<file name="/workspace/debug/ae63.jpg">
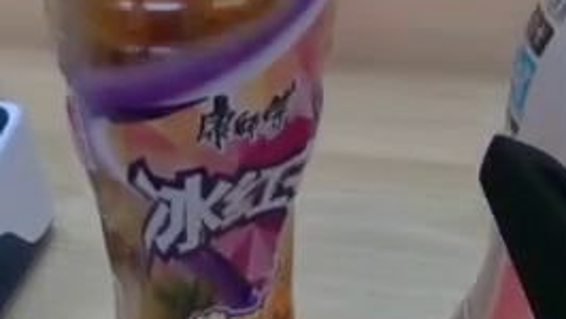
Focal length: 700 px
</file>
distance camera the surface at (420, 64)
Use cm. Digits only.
44.1
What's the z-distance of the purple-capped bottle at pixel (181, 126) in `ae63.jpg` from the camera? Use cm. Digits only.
13.9
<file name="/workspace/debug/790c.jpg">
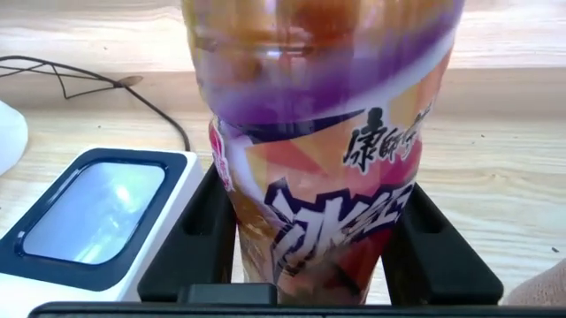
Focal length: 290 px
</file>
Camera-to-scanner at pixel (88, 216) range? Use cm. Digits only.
16.8
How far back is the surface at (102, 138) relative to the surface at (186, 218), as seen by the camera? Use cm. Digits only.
26.6
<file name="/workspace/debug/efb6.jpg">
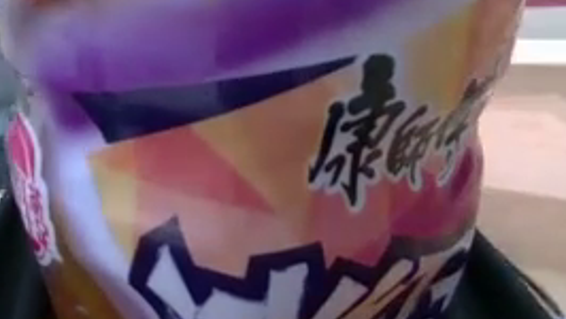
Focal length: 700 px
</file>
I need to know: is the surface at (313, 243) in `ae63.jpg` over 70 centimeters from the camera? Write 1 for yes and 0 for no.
0
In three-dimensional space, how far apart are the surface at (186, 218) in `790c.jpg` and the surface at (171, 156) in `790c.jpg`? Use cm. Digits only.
11.9
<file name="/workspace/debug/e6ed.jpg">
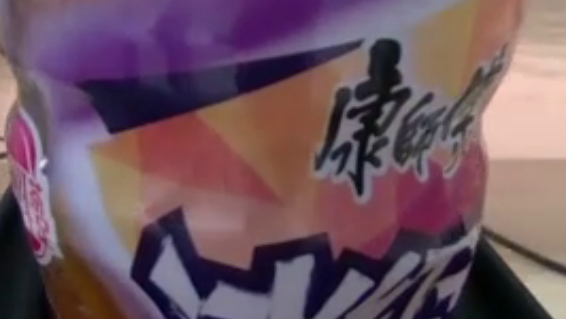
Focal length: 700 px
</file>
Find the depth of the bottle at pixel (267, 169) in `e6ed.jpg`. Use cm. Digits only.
6.4
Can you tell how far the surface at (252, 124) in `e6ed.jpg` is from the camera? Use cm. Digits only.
6.2
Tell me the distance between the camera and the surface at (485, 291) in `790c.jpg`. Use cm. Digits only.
6.4
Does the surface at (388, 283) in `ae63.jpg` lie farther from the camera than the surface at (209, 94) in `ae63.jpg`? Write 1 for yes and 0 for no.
1
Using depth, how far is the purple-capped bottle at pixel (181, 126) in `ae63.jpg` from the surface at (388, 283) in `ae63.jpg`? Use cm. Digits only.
18.8
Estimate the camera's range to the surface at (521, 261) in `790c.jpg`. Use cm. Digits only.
18.9
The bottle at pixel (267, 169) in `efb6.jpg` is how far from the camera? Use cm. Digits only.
6.4
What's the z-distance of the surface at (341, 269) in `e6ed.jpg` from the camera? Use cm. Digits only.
7.1
